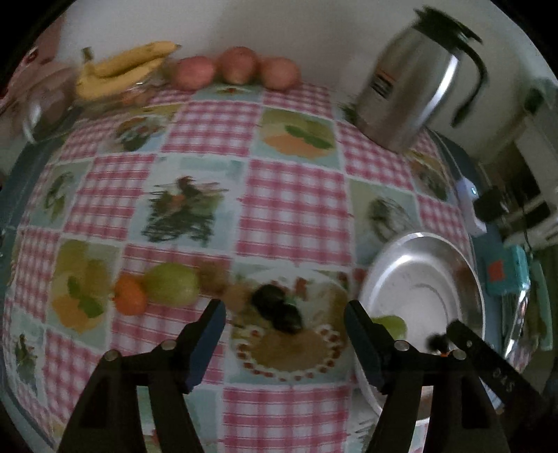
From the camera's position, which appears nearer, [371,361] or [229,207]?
[371,361]

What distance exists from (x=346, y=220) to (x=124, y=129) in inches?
13.87

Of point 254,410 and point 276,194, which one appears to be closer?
point 254,410

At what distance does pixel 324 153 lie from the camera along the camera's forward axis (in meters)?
0.263

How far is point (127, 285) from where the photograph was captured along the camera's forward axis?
0.143 meters

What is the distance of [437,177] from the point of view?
306 millimetres

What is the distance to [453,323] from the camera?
13.9 centimetres

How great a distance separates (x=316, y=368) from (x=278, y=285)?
8.8 cm

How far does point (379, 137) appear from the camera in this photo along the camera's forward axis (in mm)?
288

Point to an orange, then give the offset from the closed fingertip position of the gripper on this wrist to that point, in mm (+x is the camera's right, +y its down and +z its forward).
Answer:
(130, 294), offset (-127, 7, 11)

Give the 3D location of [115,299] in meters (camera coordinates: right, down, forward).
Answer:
(-0.144, 0.047, 0.139)

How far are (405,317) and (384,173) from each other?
0.199m

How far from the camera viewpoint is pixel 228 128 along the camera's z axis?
0.827 ft

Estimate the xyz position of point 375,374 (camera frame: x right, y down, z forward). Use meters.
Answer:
(0.036, 0.051, 0.067)

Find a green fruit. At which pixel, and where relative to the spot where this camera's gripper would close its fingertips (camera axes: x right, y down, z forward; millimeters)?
(171, 284), offset (-87, -4, 19)

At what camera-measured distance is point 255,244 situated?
20.6cm

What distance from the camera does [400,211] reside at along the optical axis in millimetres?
255

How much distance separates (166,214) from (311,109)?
0.898 feet

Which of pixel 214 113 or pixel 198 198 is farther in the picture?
pixel 214 113
